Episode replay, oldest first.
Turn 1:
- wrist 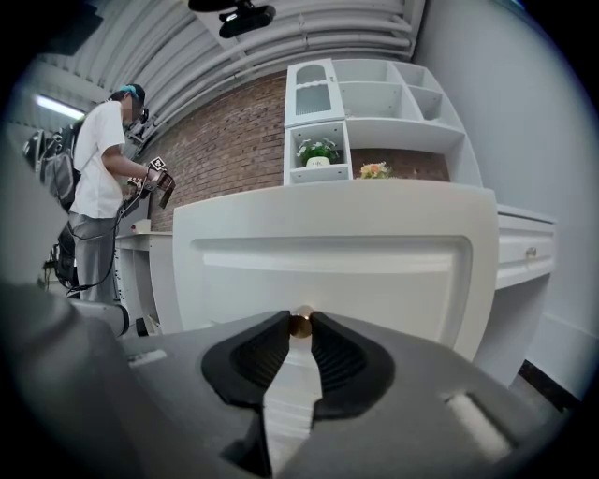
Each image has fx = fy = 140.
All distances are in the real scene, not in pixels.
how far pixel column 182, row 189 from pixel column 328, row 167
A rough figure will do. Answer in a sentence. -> The distance separating pixel column 182, row 189 and pixel column 328, row 167 is roughly 1545 millimeters.
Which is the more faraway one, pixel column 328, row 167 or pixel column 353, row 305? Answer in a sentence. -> Comparing how far pixel column 328, row 167 and pixel column 353, row 305 are from the camera, the farther is pixel column 328, row 167.
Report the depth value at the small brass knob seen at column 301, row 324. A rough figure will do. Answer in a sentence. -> The z-distance from the camera to the small brass knob seen at column 301, row 324 is 97 millimeters.
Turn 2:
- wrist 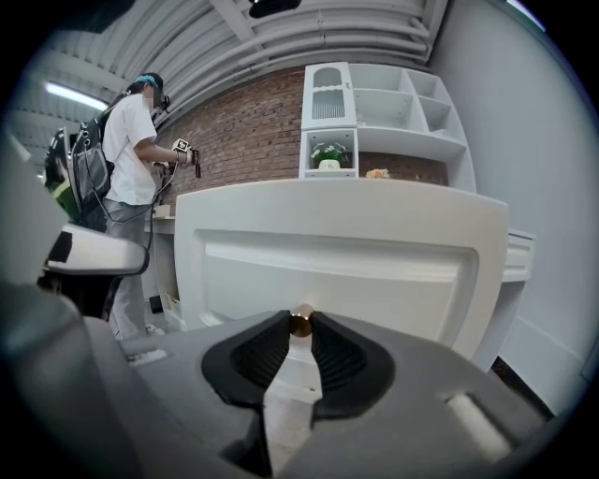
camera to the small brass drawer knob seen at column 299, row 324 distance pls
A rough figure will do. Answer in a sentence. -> Relative to the camera, the small brass drawer knob seen at column 299, row 324 sits at a depth of 98 millimeters.
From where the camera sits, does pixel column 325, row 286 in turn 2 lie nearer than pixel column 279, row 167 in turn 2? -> Yes.
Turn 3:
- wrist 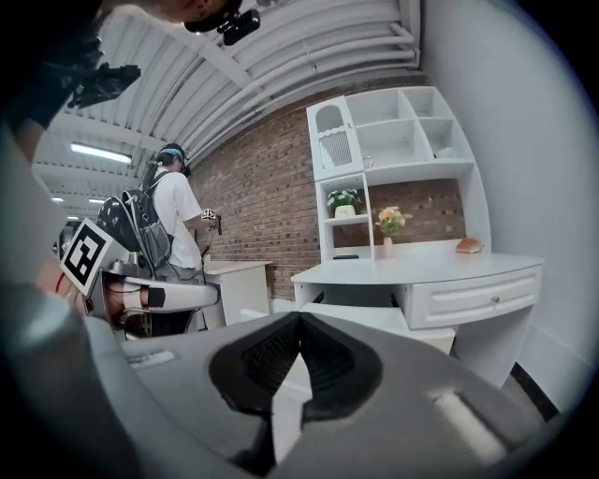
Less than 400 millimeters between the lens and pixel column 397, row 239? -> No.
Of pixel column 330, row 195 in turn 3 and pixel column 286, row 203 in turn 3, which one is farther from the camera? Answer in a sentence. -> Measured from the camera, the farther of pixel column 286, row 203 in turn 3 and pixel column 330, row 195 in turn 3 is pixel column 286, row 203 in turn 3.
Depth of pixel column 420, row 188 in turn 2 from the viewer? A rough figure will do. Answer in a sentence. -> The depth of pixel column 420, row 188 in turn 2 is 85 millimeters.
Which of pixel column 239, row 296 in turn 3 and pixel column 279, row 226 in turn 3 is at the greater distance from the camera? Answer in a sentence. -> Looking at pixel column 239, row 296 in turn 3 and pixel column 279, row 226 in turn 3, the one further back is pixel column 279, row 226 in turn 3.
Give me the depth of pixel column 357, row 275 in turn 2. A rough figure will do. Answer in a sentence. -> The estimated depth of pixel column 357, row 275 in turn 2 from the camera is 104 millimeters.
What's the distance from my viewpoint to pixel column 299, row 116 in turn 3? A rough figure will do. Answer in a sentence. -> Pixel column 299, row 116 in turn 3 appears at a camera distance of 1260 millimeters.
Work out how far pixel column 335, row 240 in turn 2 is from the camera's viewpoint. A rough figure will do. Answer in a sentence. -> From the look of it, pixel column 335, row 240 in turn 2 is 106 millimeters from the camera.
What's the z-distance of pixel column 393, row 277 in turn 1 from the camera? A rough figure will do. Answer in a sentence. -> The camera sees pixel column 393, row 277 in turn 1 at a depth of 96 millimeters.
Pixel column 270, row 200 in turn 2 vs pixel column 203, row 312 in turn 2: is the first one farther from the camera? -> No.
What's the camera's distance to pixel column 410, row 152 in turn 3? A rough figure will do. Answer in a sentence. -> Pixel column 410, row 152 in turn 3 is at a depth of 780 millimeters.
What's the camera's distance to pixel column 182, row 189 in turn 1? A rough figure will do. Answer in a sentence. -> Looking through the camera, pixel column 182, row 189 in turn 1 is about 1207 millimeters away.
